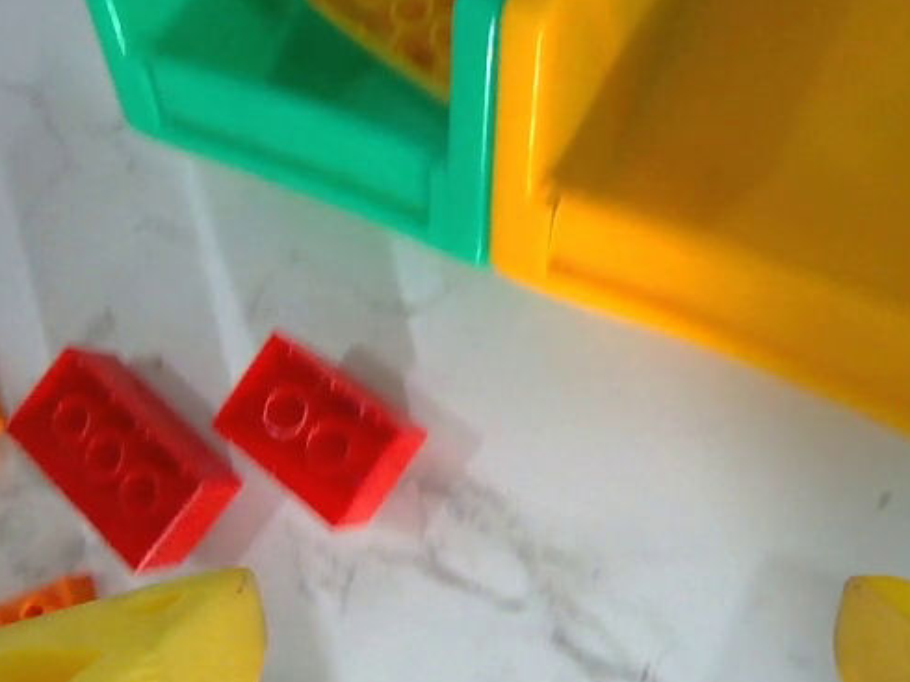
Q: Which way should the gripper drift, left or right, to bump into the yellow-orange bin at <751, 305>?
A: right
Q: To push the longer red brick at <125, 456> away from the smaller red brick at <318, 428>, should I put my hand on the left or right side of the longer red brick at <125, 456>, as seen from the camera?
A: right
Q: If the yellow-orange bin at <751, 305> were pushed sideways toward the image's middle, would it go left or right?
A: left
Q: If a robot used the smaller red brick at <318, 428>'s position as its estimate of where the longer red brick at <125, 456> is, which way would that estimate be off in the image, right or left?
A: right
